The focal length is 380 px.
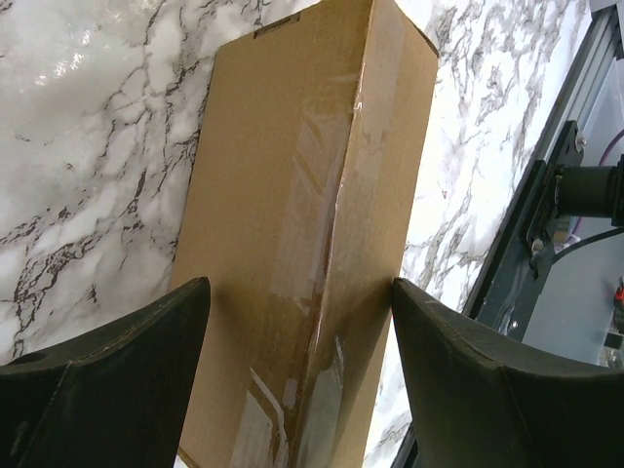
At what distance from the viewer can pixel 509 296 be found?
444mm

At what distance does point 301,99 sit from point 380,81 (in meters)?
0.028

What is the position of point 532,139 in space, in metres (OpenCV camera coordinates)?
(0.257, -0.116, 0.446)

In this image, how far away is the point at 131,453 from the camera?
87mm

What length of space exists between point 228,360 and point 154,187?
0.090 meters

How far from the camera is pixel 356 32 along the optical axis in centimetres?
11.9

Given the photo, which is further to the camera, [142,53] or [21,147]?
[142,53]

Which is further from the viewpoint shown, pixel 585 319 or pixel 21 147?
pixel 585 319

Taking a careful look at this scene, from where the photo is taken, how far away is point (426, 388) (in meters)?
0.103

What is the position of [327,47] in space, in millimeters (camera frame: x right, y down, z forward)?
(4, -64, 127)

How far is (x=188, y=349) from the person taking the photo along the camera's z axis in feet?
0.407

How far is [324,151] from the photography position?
0.119 meters

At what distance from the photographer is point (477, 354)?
0.250 feet

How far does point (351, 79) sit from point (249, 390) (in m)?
0.104

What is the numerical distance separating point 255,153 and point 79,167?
0.247 feet

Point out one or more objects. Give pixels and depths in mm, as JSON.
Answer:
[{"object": "table", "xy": [87, 146], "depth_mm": 157}, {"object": "express box", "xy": [312, 146], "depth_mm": 123}]

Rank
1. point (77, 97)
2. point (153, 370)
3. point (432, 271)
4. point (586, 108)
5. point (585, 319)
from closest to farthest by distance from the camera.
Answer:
point (153, 370), point (77, 97), point (432, 271), point (586, 108), point (585, 319)

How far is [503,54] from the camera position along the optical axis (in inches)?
14.83
